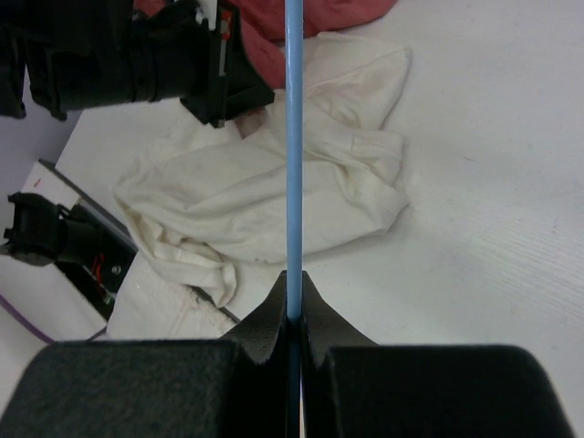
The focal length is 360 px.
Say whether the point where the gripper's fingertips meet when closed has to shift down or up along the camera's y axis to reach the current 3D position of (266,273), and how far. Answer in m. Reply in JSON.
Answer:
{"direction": "down", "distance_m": 0.040}

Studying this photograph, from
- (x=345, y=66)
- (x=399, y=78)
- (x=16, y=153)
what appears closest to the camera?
(x=399, y=78)

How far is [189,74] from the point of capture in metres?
0.283

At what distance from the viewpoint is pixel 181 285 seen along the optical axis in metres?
0.482

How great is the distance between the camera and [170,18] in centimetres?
26.8

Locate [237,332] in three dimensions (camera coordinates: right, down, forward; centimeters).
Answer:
(-1.4, 2.5, 8.3)

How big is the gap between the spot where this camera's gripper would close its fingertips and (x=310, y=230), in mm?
225

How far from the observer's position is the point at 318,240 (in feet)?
1.224

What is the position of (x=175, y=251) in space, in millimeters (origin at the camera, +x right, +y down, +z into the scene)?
(-151, 33, 436)

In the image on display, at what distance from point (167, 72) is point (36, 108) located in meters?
0.592

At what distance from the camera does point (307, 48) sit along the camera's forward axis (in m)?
0.476

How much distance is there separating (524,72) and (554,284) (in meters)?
0.205

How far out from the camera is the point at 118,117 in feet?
2.119

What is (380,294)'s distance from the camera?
1.196 ft

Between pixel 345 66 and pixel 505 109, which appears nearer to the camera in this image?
pixel 505 109

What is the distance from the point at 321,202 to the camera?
37.8cm

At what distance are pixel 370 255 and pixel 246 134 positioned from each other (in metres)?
0.209

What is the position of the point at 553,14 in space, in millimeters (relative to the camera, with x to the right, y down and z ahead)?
(248, -205, 346)

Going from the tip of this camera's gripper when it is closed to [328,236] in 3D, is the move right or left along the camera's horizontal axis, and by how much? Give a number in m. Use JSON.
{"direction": "right", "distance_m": 0.032}

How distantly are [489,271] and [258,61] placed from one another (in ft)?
1.116

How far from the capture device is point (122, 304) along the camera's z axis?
52.6cm

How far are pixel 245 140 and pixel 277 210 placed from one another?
0.103m

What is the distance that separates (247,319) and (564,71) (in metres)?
0.390

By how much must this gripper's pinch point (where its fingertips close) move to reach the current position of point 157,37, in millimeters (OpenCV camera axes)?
(-102, -154, 110)

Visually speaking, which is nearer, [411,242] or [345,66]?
[411,242]

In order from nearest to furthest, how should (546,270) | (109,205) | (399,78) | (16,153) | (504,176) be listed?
(546,270), (504,176), (399,78), (109,205), (16,153)

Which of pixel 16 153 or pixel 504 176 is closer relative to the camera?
pixel 504 176
